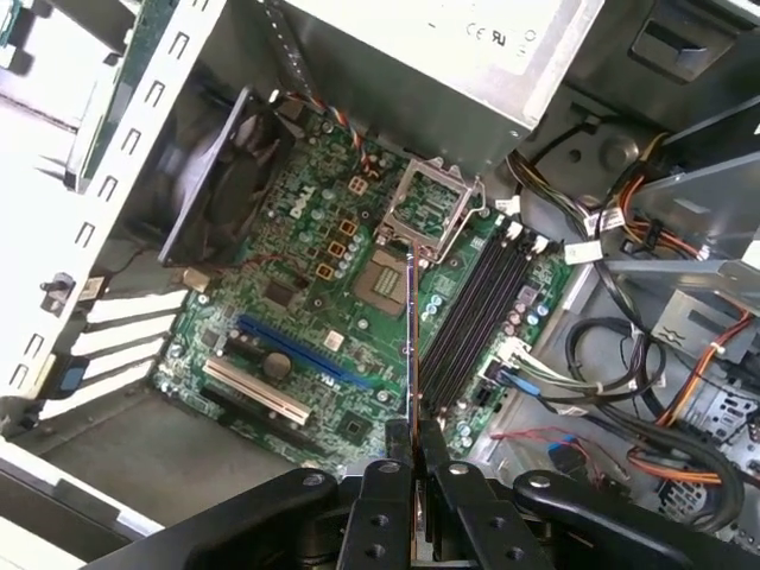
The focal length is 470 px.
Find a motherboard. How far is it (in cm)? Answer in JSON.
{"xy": [286, 353], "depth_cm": 35.7}
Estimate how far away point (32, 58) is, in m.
0.354
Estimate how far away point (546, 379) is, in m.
0.306
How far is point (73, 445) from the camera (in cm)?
26.6
